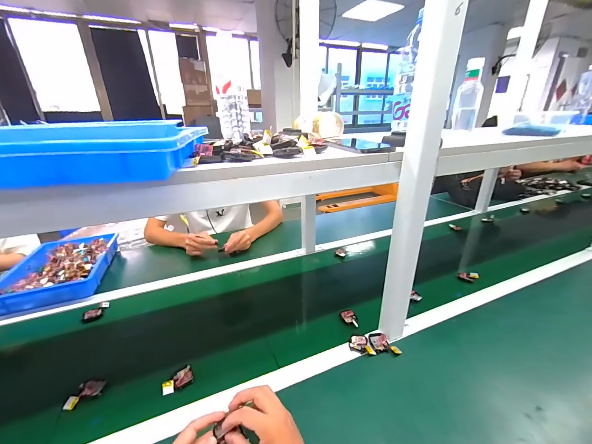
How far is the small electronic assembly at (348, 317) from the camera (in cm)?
65.1
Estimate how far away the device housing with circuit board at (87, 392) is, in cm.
48.8
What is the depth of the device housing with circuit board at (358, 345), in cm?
57.4
